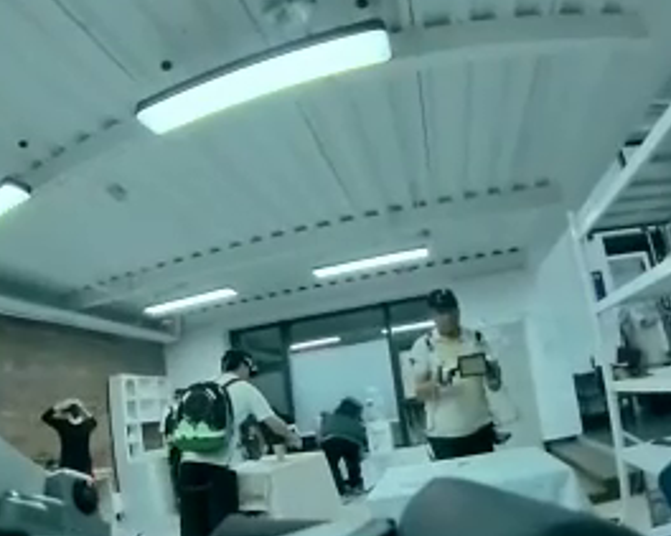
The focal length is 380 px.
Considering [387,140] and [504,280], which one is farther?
[504,280]

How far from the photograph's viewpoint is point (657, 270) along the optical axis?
1.115 meters

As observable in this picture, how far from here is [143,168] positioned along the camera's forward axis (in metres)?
2.748

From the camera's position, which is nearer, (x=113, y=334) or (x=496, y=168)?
(x=496, y=168)

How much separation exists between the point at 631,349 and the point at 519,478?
4.230 m

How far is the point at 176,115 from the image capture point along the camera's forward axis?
1.795 metres

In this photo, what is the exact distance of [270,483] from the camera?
7.264 feet

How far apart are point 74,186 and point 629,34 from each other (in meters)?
3.705

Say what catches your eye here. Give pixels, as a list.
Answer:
- backpack (202, 420)

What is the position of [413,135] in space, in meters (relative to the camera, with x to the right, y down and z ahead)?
(0.526, -0.956, 2.684)

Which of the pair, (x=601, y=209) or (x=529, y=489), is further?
(x=601, y=209)

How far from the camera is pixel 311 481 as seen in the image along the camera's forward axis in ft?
8.507

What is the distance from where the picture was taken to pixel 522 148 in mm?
2821

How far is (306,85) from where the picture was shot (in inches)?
85.72

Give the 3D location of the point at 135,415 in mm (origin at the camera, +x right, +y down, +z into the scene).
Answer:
(-2825, 1923, 4947)

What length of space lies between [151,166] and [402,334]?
3.440 meters

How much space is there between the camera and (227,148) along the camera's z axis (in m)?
2.674

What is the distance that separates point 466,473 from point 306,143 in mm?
2302
